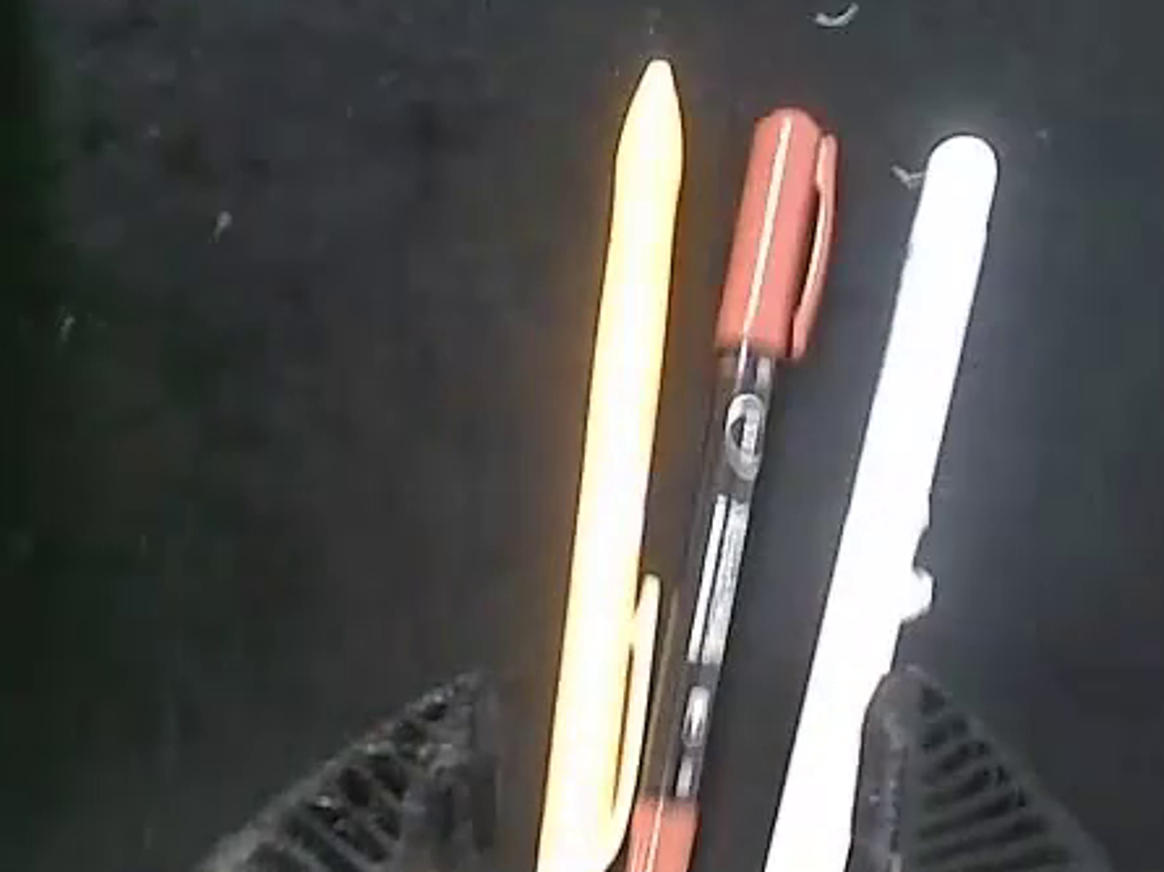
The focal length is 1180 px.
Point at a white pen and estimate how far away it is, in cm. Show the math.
Pixel: (880, 510)
Edges: (836, 558), (933, 580)
Span in pixels = √((933 − 836)² + (580 − 558)²) = 99 px
Physical span ≈ 1.8 cm
Distance from the camera = focal length × physical span ÷ span in pixels = 1180 × 1.8 ÷ 99 = 21.5 cm
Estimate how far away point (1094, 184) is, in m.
0.213
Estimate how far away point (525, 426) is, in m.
0.199
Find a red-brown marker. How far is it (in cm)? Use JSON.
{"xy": [729, 473], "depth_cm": 19.8}
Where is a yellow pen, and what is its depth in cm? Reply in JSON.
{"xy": [614, 510], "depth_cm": 19.1}
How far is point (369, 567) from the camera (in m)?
0.194
